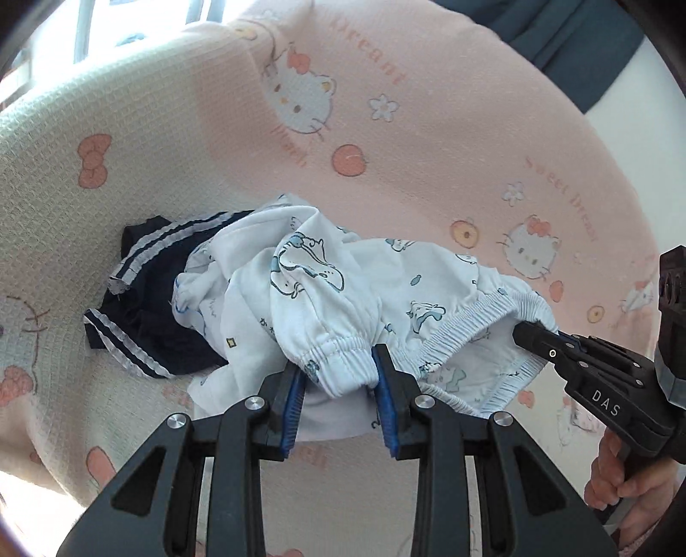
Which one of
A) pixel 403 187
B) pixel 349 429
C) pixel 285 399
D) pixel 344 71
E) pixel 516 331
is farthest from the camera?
pixel 403 187

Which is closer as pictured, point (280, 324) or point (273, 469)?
point (280, 324)

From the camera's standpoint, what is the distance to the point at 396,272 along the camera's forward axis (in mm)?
158

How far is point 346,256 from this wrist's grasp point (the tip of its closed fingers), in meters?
0.05

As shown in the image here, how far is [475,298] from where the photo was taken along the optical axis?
0.15 meters

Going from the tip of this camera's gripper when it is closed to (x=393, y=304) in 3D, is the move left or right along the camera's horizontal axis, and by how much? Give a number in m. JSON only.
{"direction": "right", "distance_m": 0.030}

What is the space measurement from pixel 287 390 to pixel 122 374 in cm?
19.9

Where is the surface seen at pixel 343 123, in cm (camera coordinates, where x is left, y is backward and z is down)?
(-0.6, -41.1, -28.3)

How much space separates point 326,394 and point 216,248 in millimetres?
88

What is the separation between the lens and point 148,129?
17.1 cm

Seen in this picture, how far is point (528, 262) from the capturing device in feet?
1.72

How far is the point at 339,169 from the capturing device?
0.44m

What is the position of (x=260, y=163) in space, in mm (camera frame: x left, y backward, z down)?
(119, -362, -183)

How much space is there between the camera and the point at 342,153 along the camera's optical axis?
1.437 ft

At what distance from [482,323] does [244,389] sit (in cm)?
13.4

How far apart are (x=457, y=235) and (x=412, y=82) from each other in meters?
0.31

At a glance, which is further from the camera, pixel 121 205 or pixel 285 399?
pixel 121 205

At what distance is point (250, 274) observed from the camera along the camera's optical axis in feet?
0.38

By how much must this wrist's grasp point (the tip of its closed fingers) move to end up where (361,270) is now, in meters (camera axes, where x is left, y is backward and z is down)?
(-0.012, -0.016, -0.042)

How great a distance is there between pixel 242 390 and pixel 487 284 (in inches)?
6.23

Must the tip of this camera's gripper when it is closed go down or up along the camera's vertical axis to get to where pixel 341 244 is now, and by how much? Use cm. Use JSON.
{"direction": "up", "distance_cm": 5.5}

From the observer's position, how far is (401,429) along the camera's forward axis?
6.9 cm

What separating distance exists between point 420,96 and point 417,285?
390 millimetres

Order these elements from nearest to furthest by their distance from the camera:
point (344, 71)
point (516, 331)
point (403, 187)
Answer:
point (516, 331) < point (344, 71) < point (403, 187)

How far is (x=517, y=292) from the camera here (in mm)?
153

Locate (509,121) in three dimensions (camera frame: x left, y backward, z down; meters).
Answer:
(-0.308, -0.340, -0.294)

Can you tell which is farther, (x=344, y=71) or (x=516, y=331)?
(x=344, y=71)
